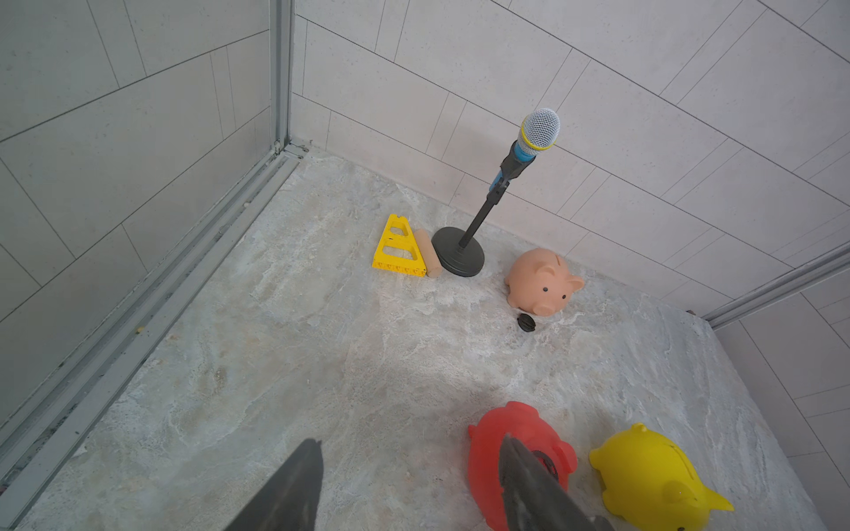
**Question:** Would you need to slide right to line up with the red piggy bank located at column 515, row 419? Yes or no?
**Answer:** Yes.

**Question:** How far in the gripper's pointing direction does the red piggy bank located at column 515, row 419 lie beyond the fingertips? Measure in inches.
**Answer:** Around 6.6 inches.

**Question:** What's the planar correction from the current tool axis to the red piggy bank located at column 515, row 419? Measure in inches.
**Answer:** 4.6 inches to the right; 7.7 inches down.

